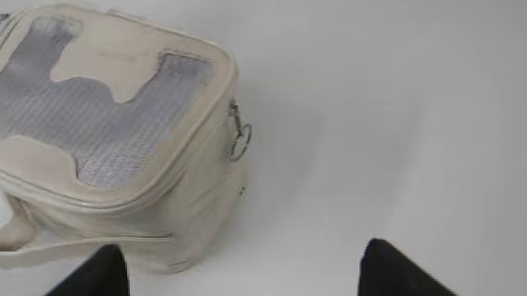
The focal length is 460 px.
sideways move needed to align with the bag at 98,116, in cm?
8.6 left
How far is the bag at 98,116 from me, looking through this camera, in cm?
28.2
